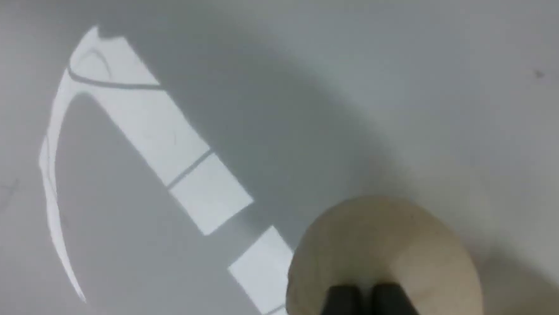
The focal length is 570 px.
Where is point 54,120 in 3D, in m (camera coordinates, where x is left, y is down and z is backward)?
(0.076, -0.012, -0.207)

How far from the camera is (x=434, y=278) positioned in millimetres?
116

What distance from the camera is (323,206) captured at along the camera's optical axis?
0.17 meters

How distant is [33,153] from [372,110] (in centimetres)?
12.4

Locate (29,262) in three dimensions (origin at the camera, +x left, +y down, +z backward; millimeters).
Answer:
(93, 40, -224)

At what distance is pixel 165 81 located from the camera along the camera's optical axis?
0.19 meters

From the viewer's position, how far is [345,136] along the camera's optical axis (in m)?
0.17

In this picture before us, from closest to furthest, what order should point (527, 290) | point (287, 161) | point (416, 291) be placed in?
1. point (416, 291)
2. point (527, 290)
3. point (287, 161)

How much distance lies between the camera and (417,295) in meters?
0.11

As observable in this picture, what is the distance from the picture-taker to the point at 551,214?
0.15 m

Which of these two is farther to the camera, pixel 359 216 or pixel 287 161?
pixel 287 161

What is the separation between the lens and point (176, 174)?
0.632ft

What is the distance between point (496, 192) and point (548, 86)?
3.1cm

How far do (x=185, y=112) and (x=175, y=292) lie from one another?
64 millimetres

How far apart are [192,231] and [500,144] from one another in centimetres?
10.3

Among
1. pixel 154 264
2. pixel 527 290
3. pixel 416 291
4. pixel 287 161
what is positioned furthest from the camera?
pixel 154 264

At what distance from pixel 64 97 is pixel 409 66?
0.385ft

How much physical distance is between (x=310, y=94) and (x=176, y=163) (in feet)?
0.17

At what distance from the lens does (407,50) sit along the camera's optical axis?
15.4 cm

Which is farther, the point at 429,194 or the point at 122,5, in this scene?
the point at 122,5

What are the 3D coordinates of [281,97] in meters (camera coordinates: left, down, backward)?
(-0.001, -0.018, -0.173)

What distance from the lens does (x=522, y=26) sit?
0.461ft

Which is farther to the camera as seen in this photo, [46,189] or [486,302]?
[46,189]
